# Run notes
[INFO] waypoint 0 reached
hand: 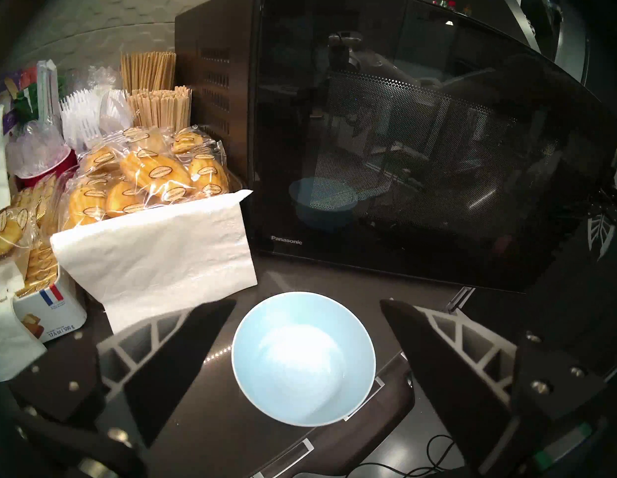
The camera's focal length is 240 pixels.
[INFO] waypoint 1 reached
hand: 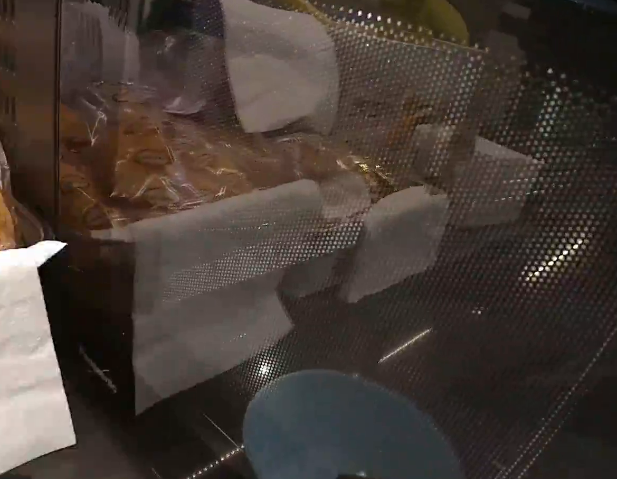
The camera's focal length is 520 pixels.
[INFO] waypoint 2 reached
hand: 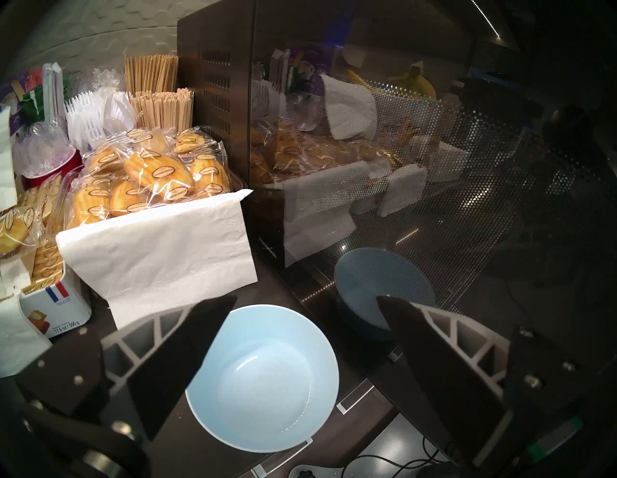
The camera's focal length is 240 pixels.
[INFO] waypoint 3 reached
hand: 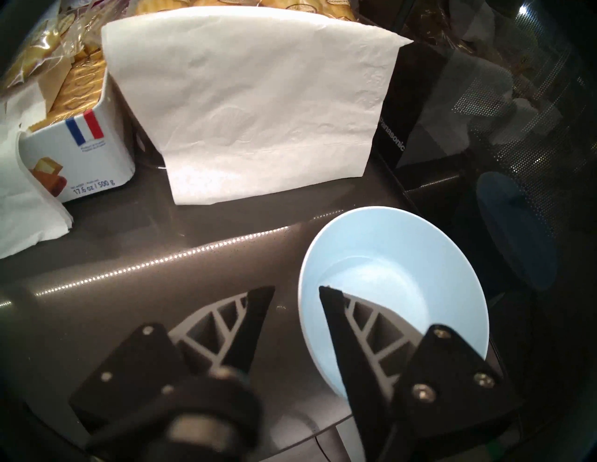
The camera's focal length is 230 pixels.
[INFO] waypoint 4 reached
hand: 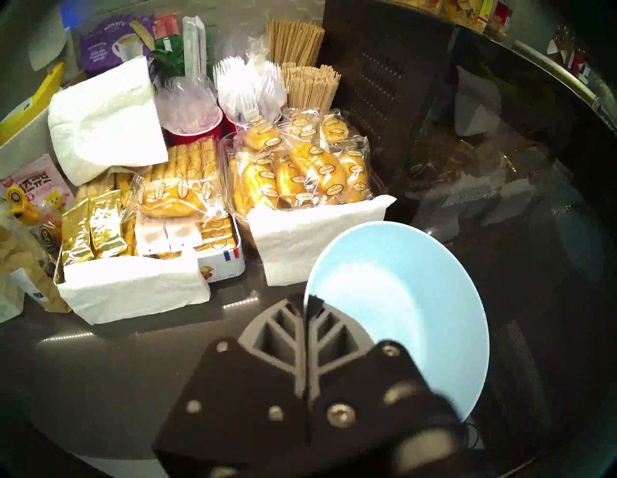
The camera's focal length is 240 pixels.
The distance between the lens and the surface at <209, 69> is 38 cm.
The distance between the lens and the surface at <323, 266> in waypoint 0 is 34 cm.
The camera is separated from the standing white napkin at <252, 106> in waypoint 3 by 13 cm.
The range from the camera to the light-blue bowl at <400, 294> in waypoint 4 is 17 cm.
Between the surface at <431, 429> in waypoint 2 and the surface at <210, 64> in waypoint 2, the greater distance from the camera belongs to the surface at <210, 64> in waypoint 2.
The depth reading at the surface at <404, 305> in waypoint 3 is 16 cm.
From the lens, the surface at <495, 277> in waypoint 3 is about 16 cm away.
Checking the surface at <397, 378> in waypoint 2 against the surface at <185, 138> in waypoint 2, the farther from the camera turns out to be the surface at <185, 138> in waypoint 2.
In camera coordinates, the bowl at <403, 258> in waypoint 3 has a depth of 17 cm.
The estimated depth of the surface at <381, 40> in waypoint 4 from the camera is 26 cm.
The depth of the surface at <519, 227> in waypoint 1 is 14 cm.
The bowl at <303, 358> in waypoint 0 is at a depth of 23 cm.
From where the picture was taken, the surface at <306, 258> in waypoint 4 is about 32 cm away.
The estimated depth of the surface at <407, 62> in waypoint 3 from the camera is 16 cm.
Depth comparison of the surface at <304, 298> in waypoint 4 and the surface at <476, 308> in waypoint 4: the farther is the surface at <476, 308> in waypoint 4.
